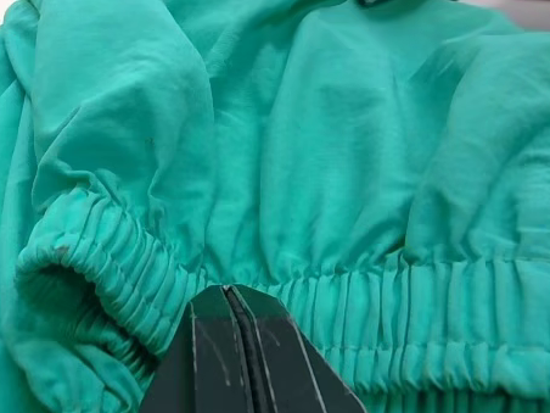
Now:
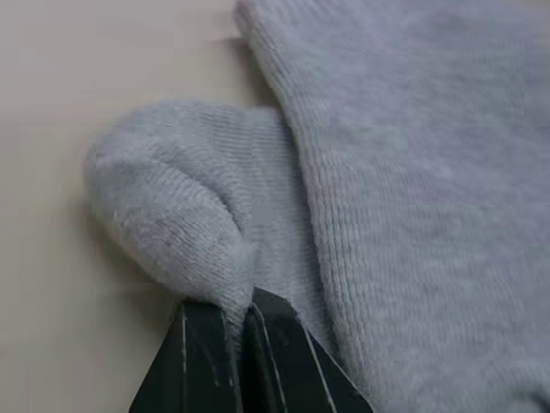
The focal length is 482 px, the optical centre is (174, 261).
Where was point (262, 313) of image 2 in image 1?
on the gripper
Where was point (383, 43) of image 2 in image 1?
hidden
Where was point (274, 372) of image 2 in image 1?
on the gripper
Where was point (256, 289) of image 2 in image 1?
on the gripper
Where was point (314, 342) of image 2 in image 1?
on the gripper
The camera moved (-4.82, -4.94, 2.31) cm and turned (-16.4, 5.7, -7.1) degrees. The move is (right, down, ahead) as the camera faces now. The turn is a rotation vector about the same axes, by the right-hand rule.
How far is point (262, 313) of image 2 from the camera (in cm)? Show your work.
Same point in image 1: it moves with the camera, so can't triangulate
Estimated depth ≈ 7.6 cm
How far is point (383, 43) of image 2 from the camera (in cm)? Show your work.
Same point in image 1: hidden, so can't triangulate
Estimated depth ≈ 13.6 cm
